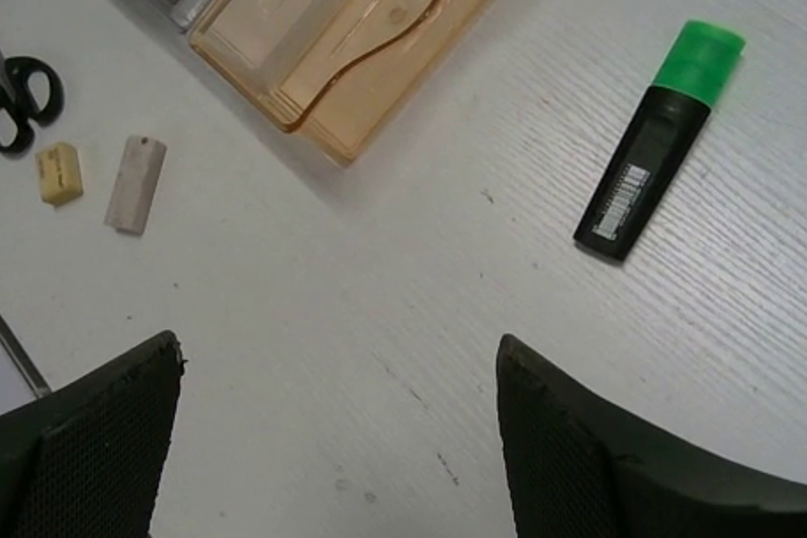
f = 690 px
The green highlighter at pixel <673, 112> has a width of 25 millimeters.
Looking at the grey eraser block at pixel <128, 210> and the black-handled scissors at pixel <6, 94>, what sits nearer the lens is the grey eraser block.
In real life, the green highlighter at pixel <673, 112> is about 104 millimeters long.
The estimated depth of the green highlighter at pixel <673, 112> from the camera is 283 millimeters.
Taking depth into account, the black-handled scissors at pixel <6, 94> and the green highlighter at pixel <673, 112> are 403 millimeters apart.
The picture puts the amber bin at pixel <327, 32> at a depth of 371 millimeters.
